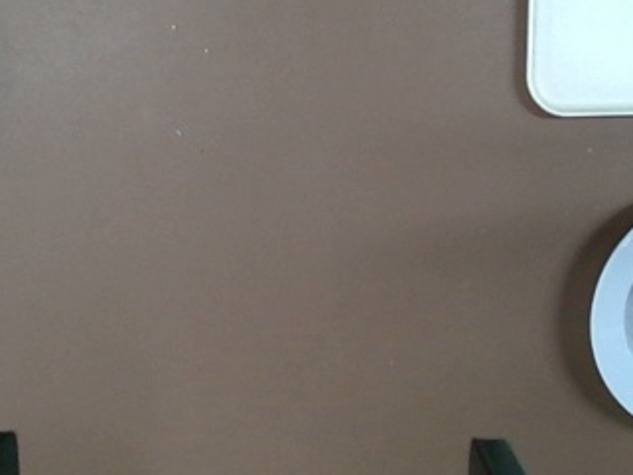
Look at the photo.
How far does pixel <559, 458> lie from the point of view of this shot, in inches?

27.7 in

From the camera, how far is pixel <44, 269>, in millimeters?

644 mm

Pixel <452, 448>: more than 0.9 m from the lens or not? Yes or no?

no

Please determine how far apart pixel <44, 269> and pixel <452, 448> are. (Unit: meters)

0.390 m

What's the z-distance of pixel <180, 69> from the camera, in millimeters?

615 mm

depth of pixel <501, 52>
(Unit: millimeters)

625 mm

